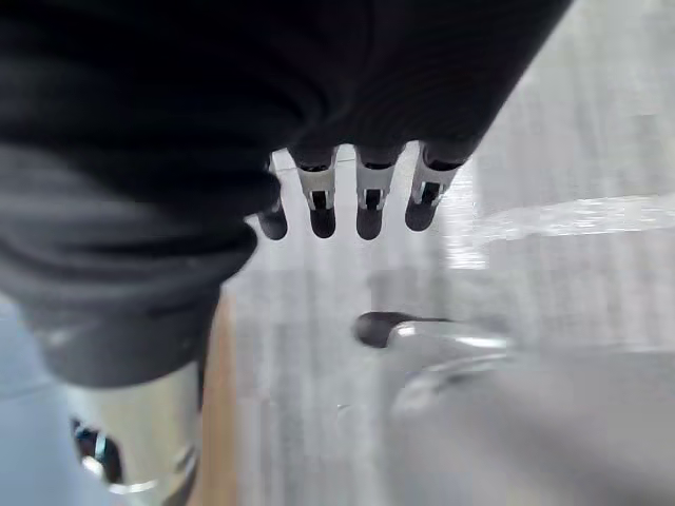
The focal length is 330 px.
Find the depth of point <625, 303>. I need it in inches. Round it. Return JSON. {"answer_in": 20}
farther from camera: point <295, 307> or point <158, 292>? Return JSON. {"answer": "point <295, 307>"}
How far back from point <521, 20> is point <314, 343> along the optical axis? I need it in inches. Round it. Return JSON. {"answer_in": 25}
What's the length of the vector from point <295, 307> to point <442, 46>? I need it in inches. Round it. Return JSON. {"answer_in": 26}
